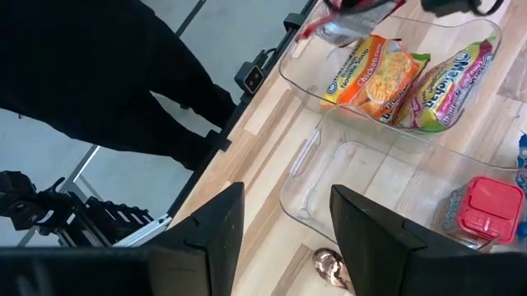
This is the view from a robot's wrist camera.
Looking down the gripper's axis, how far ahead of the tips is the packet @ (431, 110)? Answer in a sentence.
Only counting the approach direction, the packet @ (431, 110) is forward of the fingertip plane by 22.1 cm.
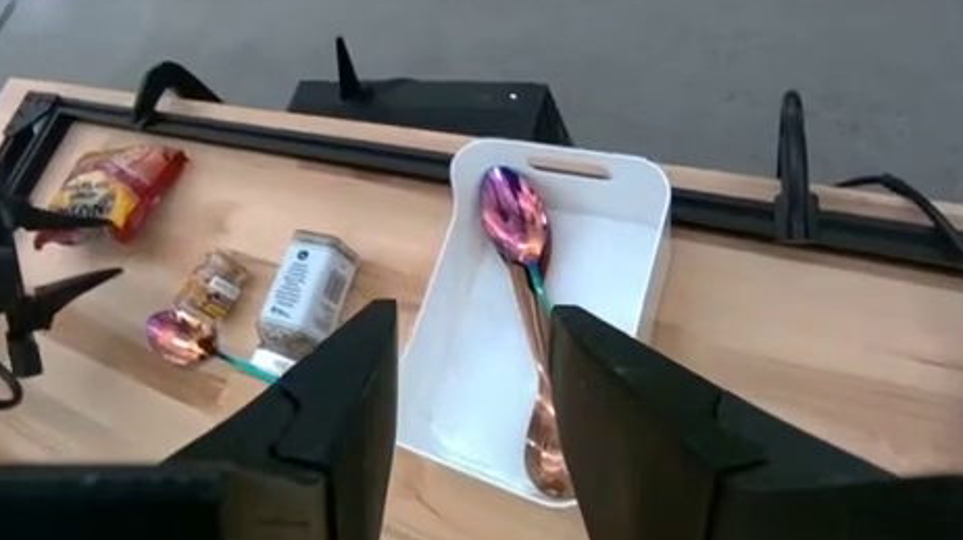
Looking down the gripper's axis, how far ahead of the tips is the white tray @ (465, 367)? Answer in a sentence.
Only counting the approach direction, the white tray @ (465, 367) is forward of the fingertip plane by 29.8 cm.
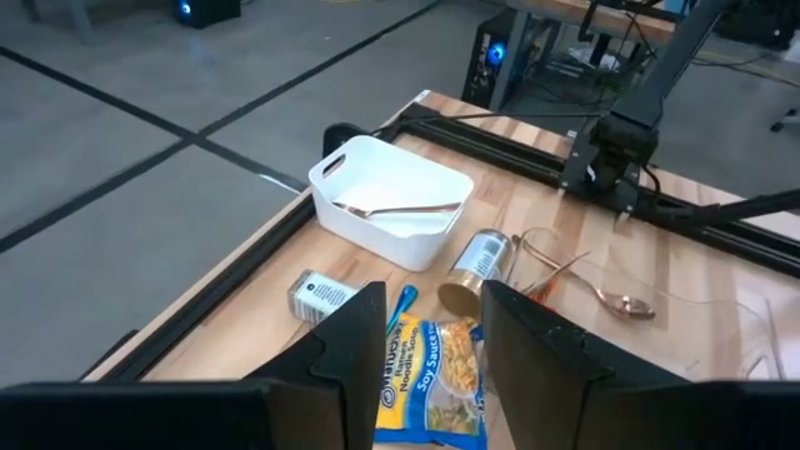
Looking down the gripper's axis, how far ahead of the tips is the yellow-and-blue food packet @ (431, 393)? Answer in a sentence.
Only counting the approach direction, the yellow-and-blue food packet @ (431, 393) is forward of the fingertip plane by 20.3 cm.
